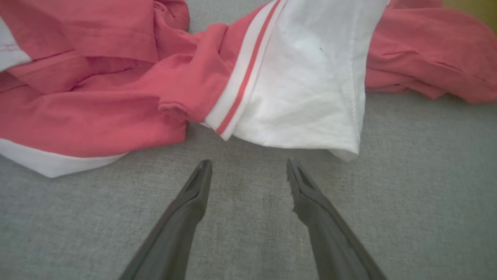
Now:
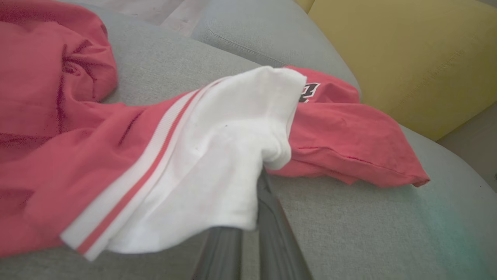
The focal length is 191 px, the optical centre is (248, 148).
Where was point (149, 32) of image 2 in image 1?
out of view
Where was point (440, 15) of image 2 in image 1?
out of view
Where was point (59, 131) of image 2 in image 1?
[159, 59]
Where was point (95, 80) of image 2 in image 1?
[174, 16]
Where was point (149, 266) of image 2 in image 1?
[250, 161]
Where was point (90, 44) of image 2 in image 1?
out of view
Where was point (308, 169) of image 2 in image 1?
[390, 78]
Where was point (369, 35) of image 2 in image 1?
out of view
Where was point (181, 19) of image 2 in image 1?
out of view
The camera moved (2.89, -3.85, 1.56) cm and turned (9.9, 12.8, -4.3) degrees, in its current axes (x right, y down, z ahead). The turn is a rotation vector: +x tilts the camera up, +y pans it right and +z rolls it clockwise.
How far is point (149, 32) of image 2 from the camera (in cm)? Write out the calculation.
Same point in image 1: out of view, so can't triangulate
Depth by eye ≈ 27.5 cm
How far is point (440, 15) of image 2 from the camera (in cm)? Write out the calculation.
Same point in image 1: out of view, so can't triangulate
Depth by eye ≈ 49.0 cm
